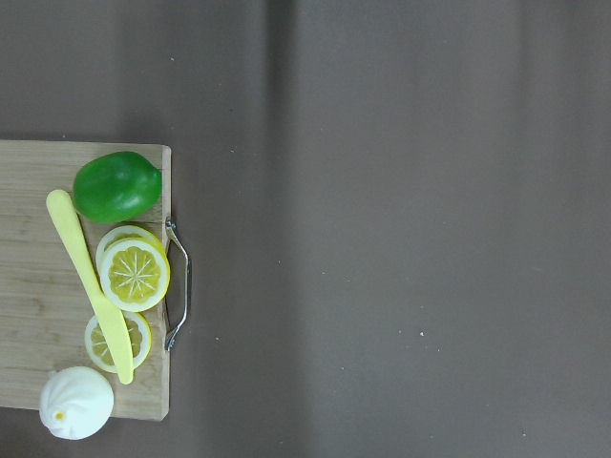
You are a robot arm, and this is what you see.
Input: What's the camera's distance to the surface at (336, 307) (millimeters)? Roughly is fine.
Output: I'd say 377 millimetres.
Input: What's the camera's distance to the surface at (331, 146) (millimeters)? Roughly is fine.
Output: I'd say 364 millimetres.
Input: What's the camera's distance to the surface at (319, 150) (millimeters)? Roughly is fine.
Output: I'd say 366 millimetres.
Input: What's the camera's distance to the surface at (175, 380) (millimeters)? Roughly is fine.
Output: I'd say 395 millimetres.
